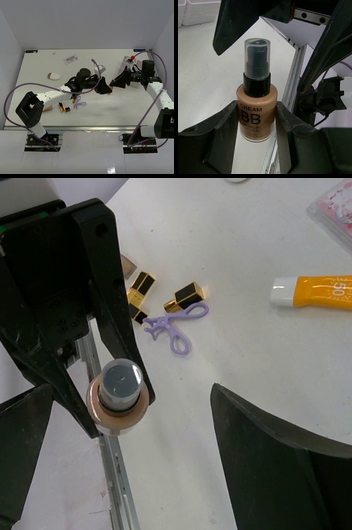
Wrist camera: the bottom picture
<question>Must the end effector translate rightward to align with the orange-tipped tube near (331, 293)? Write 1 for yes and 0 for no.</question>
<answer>1</answer>
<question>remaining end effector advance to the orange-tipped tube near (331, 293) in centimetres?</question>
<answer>16.1</answer>
